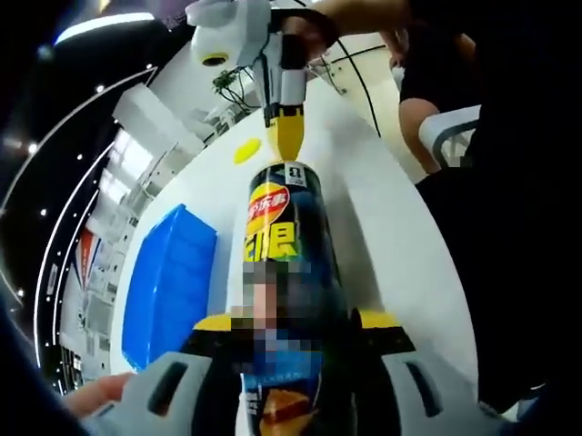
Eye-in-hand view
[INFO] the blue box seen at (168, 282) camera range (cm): 17
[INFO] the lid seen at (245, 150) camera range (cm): 39
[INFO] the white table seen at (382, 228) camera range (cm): 15
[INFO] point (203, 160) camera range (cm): 57
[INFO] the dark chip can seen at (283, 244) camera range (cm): 11
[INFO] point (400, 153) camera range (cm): 114
